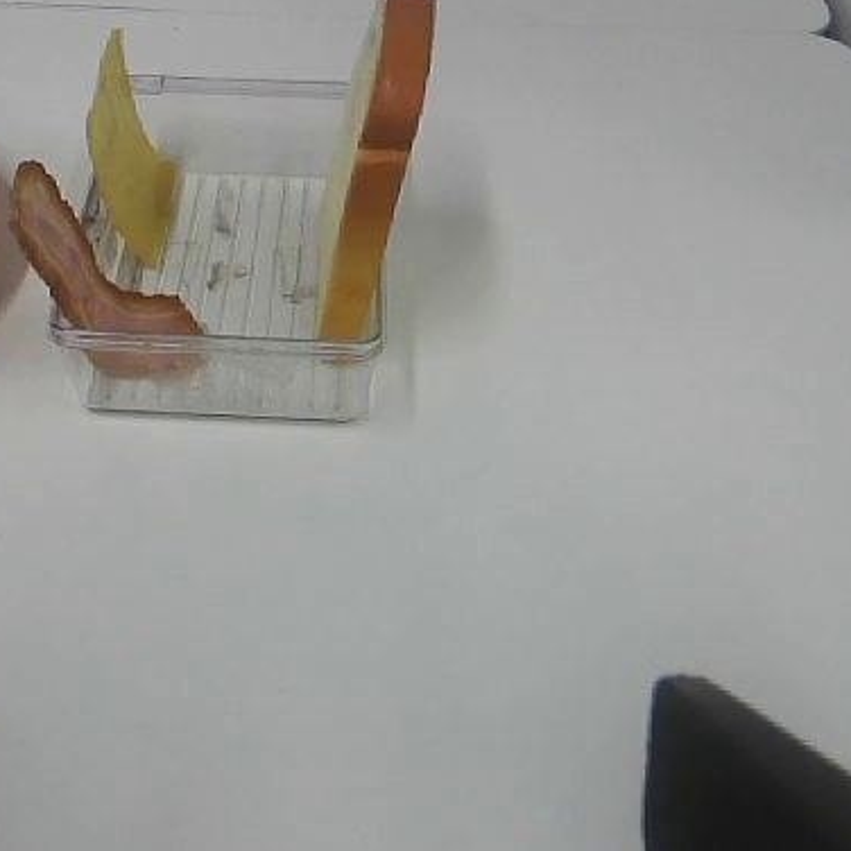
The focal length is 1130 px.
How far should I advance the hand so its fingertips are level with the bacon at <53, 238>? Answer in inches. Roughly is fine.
14 inches
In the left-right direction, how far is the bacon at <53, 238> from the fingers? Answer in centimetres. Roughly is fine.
9 centimetres to the left
